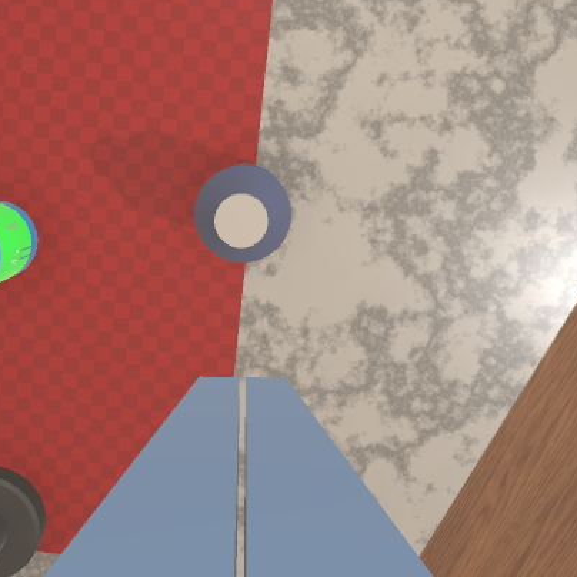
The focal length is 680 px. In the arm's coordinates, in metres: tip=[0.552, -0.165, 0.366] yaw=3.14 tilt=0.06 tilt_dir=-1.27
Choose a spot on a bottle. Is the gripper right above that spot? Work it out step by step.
Bottle: pixel (243, 213)
Spot straight below the gripper: (252, 232)
Error right in the image ≈ -0.005 m
Error up in the image ≈ 0.010 m
Image right, in the arm's axes = (cos(yaw), sin(yaw)) = (cos(3.14), sin(3.14)) = (-1.000, 0.002)
Image up, in the arm's axes = (-sin(yaw), cos(yaw)) = (-0.002, -1.000)
Move = error right × image right + error up × image up = -0.005 × (-1.000, 0.002) + 0.010 × (-0.002, -1.000) = (0.005, -0.010) m
New position = tip + move = (0.552, -0.165) + (0.005, -0.010) = (0.557, -0.175) m
Length of the move = √(0.005² + (-0.010)²) = 0.011 m
Lined up (within 0.02 m)? 0.011 < 0.02, so yes
